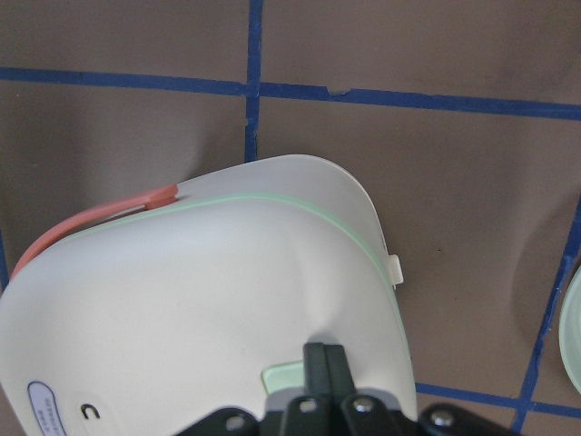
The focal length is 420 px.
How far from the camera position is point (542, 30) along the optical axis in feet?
0.874

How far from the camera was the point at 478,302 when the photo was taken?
1.086ft

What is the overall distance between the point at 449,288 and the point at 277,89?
0.203 metres

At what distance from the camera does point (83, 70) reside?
32.6cm

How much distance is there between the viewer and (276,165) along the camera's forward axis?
0.829 feet

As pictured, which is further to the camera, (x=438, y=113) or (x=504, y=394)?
(x=504, y=394)

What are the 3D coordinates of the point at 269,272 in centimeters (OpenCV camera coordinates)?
(-1.0, 2.1, 15.4)

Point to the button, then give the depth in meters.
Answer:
(282,378), 0.158 meters

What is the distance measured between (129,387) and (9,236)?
298 mm

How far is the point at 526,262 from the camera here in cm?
31.5

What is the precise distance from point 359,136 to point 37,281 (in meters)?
0.220

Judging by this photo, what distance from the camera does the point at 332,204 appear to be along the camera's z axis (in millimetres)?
185

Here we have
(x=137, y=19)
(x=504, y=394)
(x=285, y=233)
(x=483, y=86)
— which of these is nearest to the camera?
(x=285, y=233)

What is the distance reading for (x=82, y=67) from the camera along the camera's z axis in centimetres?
32.5

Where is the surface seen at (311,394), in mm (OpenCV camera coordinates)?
(5, 51, 120)

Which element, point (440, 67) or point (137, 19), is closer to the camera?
point (440, 67)

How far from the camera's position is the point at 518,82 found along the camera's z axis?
0.913ft

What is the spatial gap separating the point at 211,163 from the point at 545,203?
0.817ft
